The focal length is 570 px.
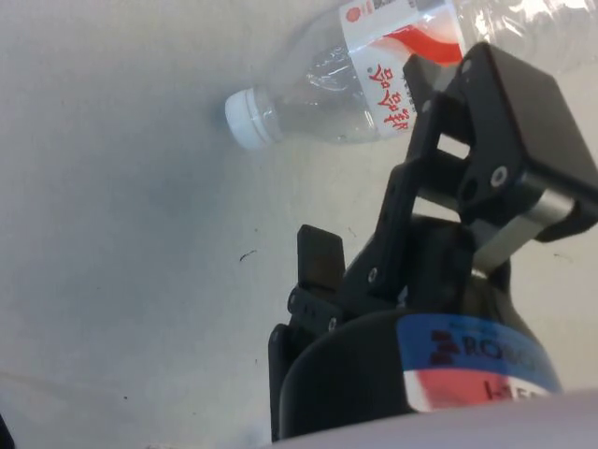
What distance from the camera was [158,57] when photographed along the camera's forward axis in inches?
12.36

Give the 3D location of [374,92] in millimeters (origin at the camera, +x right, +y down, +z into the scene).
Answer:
(34, -67, 266)

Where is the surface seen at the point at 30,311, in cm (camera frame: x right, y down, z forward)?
(-21.0, 5.9, 44.5)

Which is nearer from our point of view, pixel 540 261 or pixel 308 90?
pixel 308 90

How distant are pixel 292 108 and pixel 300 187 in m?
0.094

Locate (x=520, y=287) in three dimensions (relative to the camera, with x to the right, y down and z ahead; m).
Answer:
(0.169, 0.040, 0.439)

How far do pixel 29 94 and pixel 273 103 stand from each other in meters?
0.146

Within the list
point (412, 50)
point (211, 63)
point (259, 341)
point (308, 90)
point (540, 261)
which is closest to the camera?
point (412, 50)

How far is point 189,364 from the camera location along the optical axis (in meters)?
0.493

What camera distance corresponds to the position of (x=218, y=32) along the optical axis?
305 millimetres

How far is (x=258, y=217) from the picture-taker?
38.8cm

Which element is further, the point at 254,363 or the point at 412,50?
the point at 254,363

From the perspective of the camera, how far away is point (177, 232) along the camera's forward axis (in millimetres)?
396

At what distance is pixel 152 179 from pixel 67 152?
0.171 feet

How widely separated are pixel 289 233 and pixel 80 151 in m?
0.144

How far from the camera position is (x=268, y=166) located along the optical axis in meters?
0.362

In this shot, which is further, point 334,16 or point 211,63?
point 211,63

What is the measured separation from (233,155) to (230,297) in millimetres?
130

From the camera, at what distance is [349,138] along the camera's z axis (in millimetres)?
287

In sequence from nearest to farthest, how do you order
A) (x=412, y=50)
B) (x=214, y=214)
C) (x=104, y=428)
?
(x=412, y=50)
(x=214, y=214)
(x=104, y=428)

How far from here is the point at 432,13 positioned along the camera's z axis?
24.9 centimetres

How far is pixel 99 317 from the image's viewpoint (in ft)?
1.482

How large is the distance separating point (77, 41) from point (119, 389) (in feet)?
1.057
